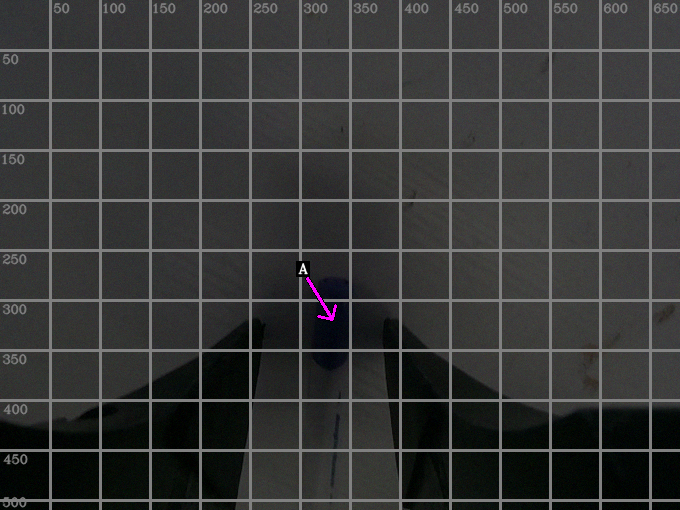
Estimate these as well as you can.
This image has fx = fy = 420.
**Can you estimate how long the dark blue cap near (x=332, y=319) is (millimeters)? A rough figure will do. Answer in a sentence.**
A ruler laid along the dark blue cap near (x=332, y=319) would read about 34 mm.

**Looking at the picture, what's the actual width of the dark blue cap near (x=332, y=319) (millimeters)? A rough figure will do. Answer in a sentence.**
A grasp on the dark blue cap near (x=332, y=319) requires a jaw opening of about 13 mm.

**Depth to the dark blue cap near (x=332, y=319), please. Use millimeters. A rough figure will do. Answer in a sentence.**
The depth of the dark blue cap near (x=332, y=319) is 145 mm.

